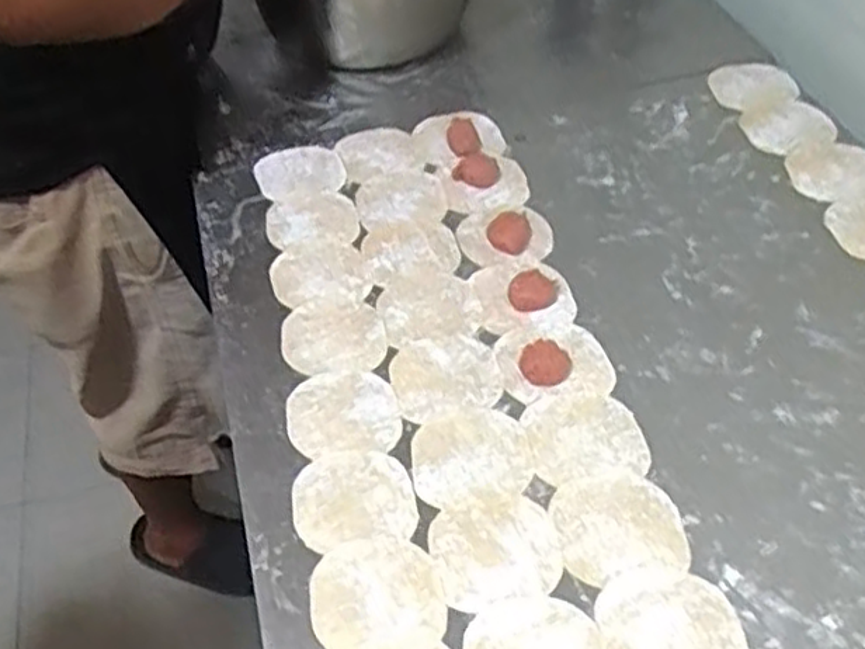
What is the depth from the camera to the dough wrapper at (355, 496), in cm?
60.5
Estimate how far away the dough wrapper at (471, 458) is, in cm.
62.3
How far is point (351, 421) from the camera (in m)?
0.652
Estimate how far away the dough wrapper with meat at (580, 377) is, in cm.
66.5
